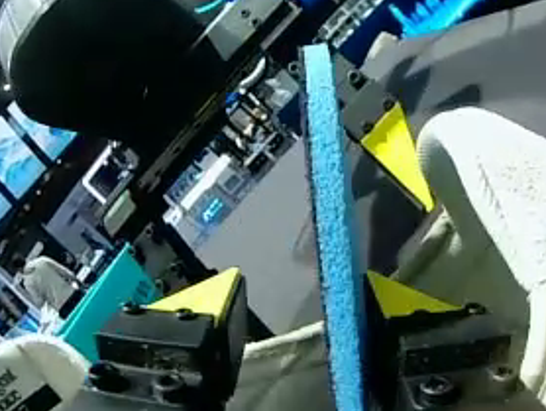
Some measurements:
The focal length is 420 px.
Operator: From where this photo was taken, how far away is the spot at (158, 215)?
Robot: 7.5 in
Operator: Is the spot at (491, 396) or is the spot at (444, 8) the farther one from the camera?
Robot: the spot at (444, 8)
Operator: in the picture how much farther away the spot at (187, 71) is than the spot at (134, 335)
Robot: 3.1 in
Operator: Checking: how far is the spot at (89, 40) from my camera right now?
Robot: 5.0 in
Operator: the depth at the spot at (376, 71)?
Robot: 28.7 in
